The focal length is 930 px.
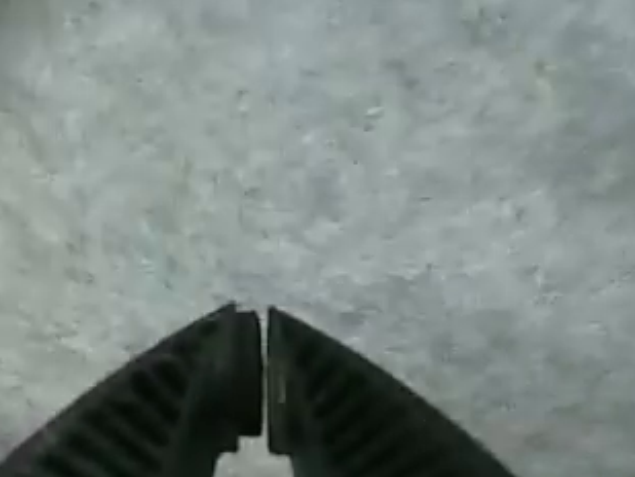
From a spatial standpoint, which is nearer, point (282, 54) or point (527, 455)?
point (282, 54)

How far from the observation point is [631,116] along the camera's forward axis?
15.0cm

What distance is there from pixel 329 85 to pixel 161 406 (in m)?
0.068

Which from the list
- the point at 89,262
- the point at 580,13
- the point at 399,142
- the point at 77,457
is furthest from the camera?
the point at 89,262

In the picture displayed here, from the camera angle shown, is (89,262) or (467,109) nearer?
(467,109)

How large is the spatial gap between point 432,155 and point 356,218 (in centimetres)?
2.0

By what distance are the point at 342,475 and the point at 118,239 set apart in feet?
0.331

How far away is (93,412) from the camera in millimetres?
108

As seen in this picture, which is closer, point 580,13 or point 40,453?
point 40,453

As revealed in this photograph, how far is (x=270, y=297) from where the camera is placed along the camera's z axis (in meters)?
0.190

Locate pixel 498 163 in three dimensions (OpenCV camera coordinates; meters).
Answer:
(0.031, -0.013, 0.160)

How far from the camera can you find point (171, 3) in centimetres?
15.4

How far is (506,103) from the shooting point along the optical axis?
15.3 centimetres

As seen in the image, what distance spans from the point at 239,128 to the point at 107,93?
25 mm

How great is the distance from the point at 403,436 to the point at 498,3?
0.235 feet

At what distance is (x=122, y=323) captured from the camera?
0.666 feet

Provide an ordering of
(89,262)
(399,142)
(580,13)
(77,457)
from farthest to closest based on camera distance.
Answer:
(89,262) → (399,142) → (580,13) → (77,457)

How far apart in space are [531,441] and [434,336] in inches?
1.36

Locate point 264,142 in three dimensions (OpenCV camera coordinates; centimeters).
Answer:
(-1.0, -1.7, 16.7)

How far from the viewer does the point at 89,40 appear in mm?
161

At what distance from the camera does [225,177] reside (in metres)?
0.173

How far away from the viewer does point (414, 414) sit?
0.109m

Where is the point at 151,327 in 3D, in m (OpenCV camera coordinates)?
(-0.036, 0.019, 0.202)
